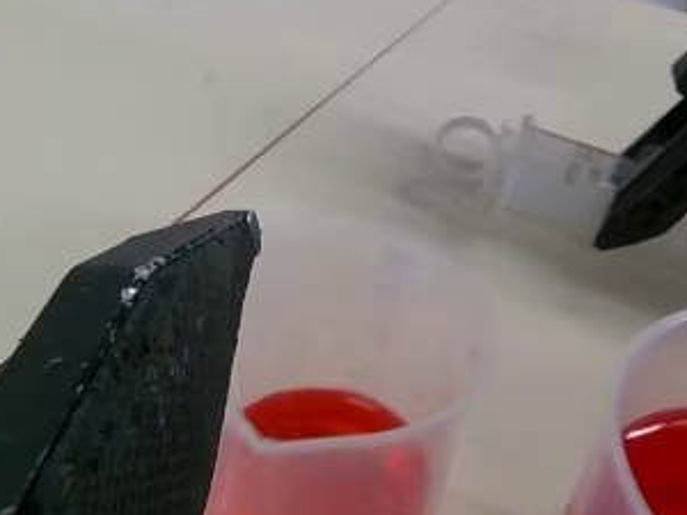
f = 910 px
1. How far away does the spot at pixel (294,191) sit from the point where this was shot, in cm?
About 39.5 cm.
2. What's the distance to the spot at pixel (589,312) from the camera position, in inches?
About 13.9 in.
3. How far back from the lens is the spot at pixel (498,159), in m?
About 0.380 m.
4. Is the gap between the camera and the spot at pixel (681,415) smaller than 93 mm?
No.
